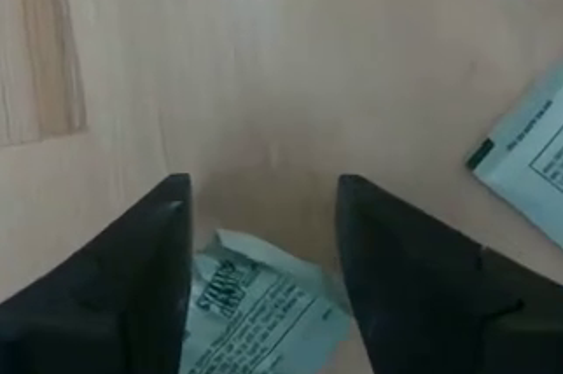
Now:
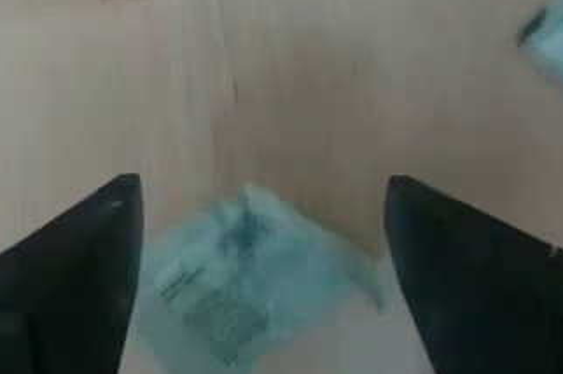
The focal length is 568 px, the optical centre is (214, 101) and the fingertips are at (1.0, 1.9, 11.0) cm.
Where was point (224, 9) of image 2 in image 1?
[165, 141]
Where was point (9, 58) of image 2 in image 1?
out of view
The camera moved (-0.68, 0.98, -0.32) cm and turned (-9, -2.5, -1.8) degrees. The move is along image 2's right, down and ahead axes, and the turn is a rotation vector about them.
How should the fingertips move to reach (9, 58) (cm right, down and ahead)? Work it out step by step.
Same point in image 1: out of view, so can't triangulate
Estimated depth ≈ 12.2 cm
Right of the camera = (x - centre x) × depth / focal length = (9 - 214) × 12.2 / 568 = -4.4 cm
Down from the camera = (y - centre y) × depth / focal length = (58 - 101) × 12.2 / 568 = -0.9 cm
From the fingertips = (right, down, depth) - fingertips = (-4.4, -0.9, 12.2) - (1.0, 1.9, 11.0) = (-5.4, -2.8, 1.2) cm
Between the fingers? no
